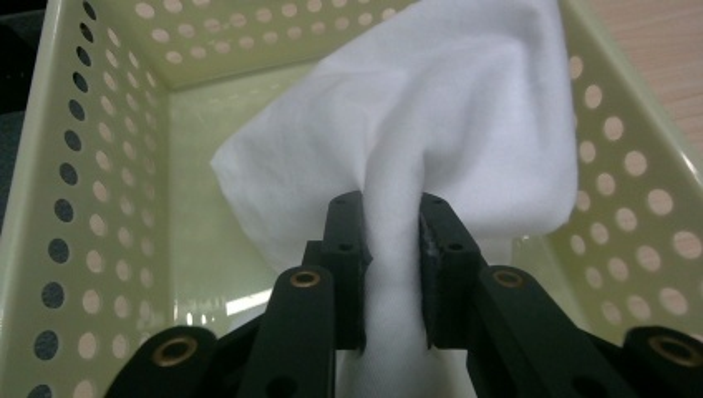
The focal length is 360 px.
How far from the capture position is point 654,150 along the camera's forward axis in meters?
0.12

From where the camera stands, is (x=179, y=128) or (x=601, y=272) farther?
(x=179, y=128)

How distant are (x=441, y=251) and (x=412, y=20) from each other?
93 millimetres

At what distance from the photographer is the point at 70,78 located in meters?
0.14

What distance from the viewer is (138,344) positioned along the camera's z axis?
0.15 m

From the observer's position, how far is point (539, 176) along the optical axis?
0.10 meters

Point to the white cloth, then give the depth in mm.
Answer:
(448, 141), 108 mm

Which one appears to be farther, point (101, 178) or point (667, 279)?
point (101, 178)

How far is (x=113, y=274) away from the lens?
142 mm

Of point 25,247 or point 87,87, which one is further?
point 87,87

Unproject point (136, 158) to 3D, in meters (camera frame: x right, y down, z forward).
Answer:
(-0.106, -0.020, 0.177)

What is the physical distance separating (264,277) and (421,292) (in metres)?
0.11

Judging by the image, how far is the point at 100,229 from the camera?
5.54 inches

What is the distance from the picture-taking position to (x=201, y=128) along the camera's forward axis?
21.9 centimetres

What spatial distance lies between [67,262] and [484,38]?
16.4 cm

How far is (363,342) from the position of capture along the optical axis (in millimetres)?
81

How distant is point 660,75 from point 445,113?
0.676ft

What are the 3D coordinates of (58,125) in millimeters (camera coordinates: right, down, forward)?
(-108, -27, 132)

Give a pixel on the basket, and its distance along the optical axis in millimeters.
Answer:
(100,166), 149 millimeters
